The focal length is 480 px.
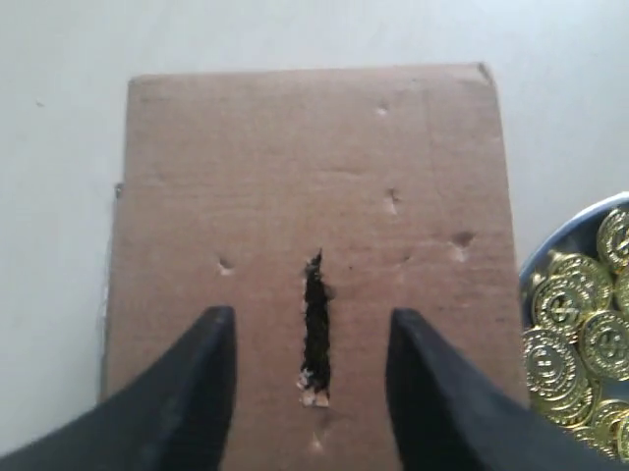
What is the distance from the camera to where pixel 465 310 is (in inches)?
6.01

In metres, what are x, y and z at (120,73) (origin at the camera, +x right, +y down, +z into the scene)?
(-0.118, -0.086, 0.300)

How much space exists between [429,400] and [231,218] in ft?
0.287

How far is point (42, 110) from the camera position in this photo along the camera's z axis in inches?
11.69

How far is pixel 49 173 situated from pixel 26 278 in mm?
62

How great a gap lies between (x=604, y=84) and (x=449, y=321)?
0.679 feet

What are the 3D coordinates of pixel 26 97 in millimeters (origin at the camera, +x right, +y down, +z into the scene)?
(-176, -71, 300)

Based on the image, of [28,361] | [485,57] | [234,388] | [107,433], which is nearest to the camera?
[107,433]

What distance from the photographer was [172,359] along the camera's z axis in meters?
0.090

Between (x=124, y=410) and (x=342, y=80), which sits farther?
(x=342, y=80)

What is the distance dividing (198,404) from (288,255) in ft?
0.208

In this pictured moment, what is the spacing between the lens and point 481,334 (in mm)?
151

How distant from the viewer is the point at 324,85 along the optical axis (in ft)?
0.568

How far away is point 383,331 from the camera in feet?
0.499

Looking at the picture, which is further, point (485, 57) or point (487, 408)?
point (485, 57)

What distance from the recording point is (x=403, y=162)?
6.49 inches

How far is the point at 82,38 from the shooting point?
0.307 m

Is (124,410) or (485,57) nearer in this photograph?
(124,410)

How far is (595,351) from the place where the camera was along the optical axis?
24.0cm

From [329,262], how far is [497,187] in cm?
6.1

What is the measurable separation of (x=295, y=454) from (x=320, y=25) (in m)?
0.243

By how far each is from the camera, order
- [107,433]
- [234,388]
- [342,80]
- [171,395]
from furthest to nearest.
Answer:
[342,80] > [234,388] > [171,395] > [107,433]

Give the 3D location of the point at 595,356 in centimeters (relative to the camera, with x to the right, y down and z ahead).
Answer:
(13.8, 7.0, 24.0)
